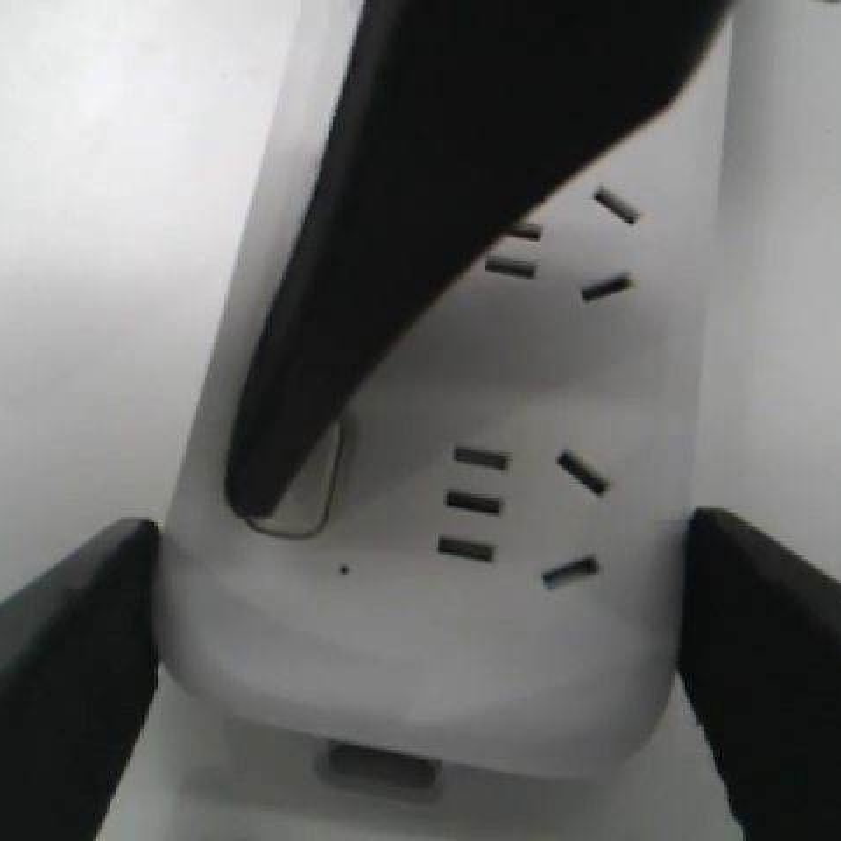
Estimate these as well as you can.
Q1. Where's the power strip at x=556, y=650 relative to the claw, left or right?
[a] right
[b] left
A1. [a]

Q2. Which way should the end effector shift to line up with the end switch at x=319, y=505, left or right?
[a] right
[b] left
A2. [b]

